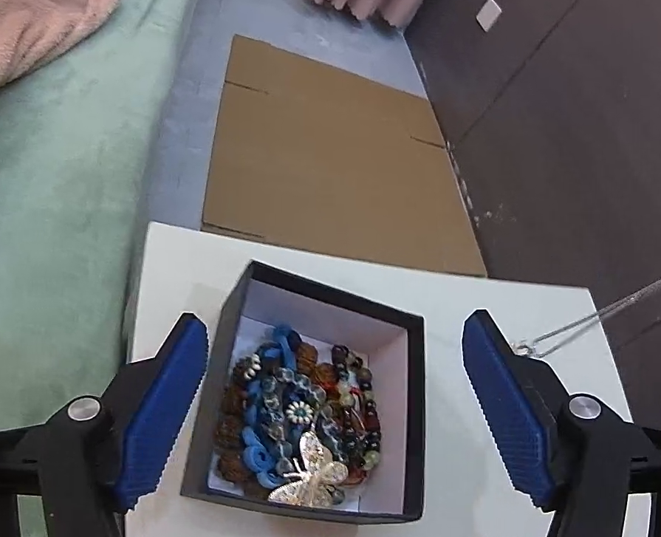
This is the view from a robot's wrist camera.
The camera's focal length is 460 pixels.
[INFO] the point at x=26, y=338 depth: 0.206 metres
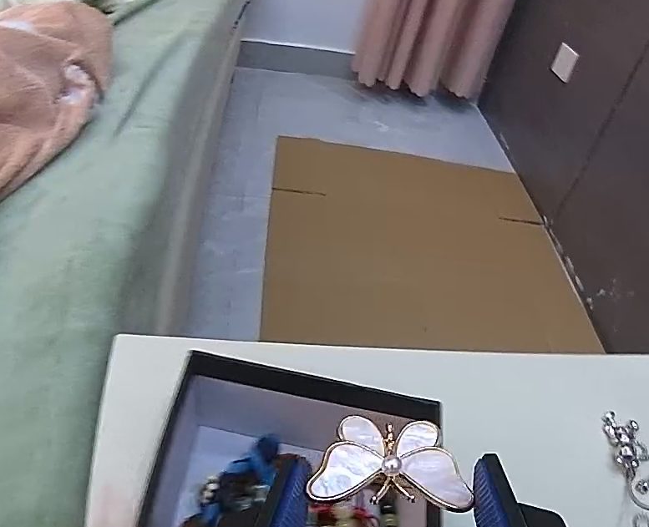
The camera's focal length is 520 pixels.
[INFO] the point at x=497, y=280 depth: 1.057 metres
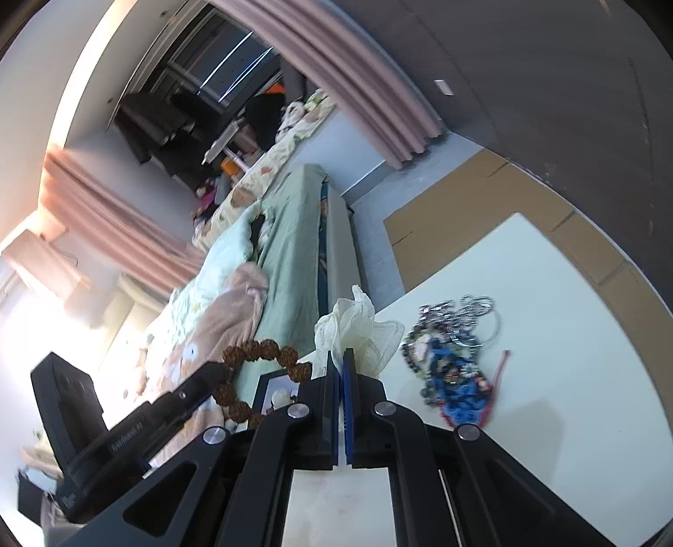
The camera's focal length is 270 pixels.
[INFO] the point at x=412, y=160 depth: 1.608 metres
